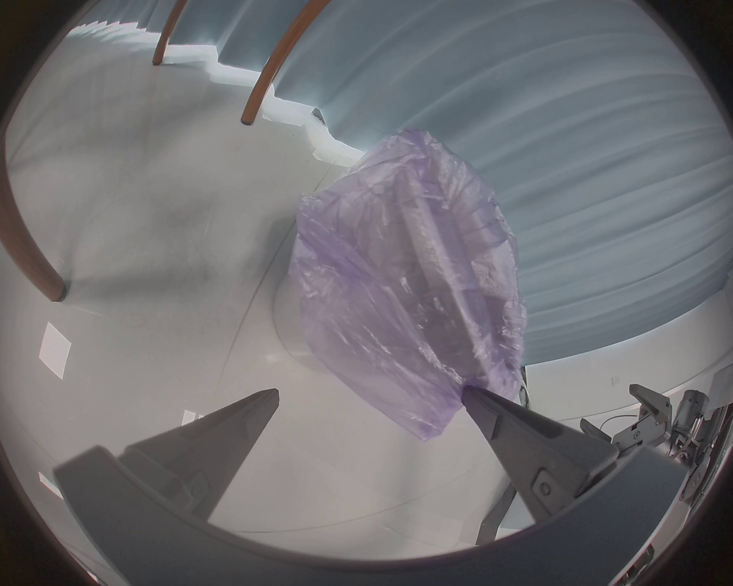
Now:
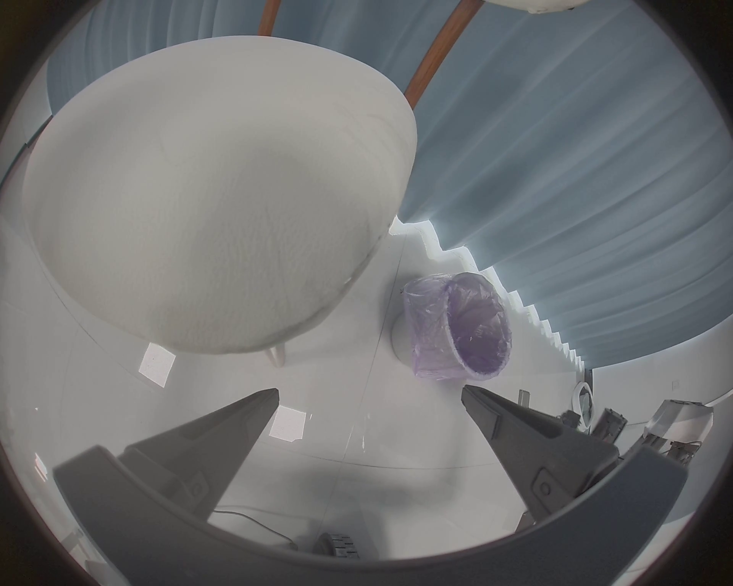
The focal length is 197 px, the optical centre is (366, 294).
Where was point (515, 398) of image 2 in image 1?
hidden
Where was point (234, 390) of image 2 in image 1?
out of view
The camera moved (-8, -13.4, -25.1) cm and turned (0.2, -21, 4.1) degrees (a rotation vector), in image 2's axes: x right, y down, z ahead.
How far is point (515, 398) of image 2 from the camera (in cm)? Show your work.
Same point in image 1: hidden, so can't triangulate
Depth by eye ≈ 69.4 cm
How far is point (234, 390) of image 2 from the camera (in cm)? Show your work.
Same point in image 1: out of view, so can't triangulate
Depth by eye ≈ 41.6 cm
